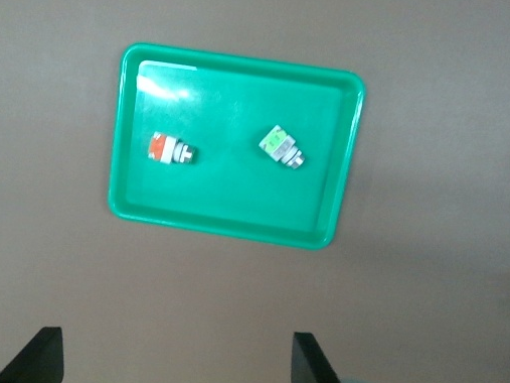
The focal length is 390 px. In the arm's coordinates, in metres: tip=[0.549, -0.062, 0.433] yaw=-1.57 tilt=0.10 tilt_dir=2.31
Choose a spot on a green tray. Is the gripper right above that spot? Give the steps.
Green tray: pixel (229, 214)
Spot straight below the gripper: (217, 202)
Gap right in the picture ≈ 0.019 m
Gap up in the picture ≈ -0.018 m
Picture right, in the arm's axes = (cos(yaw), sin(yaw)) = (cos(-1.57), sin(-1.57)) = (0.001, -1.000)
Picture up, in the arm's axes = (-sin(yaw), cos(yaw)) = (1.000, 0.001)
Move = gap right × picture right + gap up × picture up = 0.019 × (0.001, -1.000) + (-0.018) × (1.000, 0.001) = (-0.018, -0.019) m
Target = tip + move = (0.549, -0.062) + (-0.018, -0.019) = (0.531, -0.081) m
Length of the move = √((-0.018)² + (-0.019)²) = 0.026 m
Lined up (within 0.02 m)? 0.026 ≥ 0.02, so no
